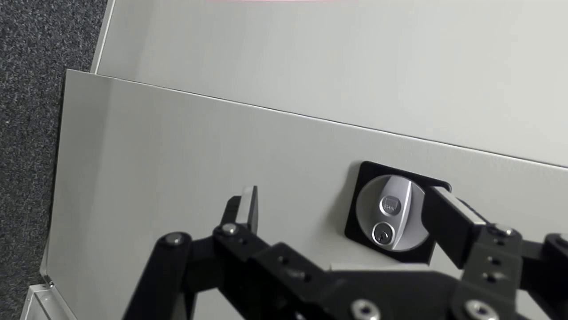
Distance of the point at x=45, y=109 from camera < 190 centimeters? Reply YES or NO.
YES
How far does the point at x=49, y=272 sit from the point at x=108, y=198? I need it in cm. Number only.
47.9
How far off is the point at x=558, y=30 from whoever took this picture? I need it in cm. Number only.
29.7
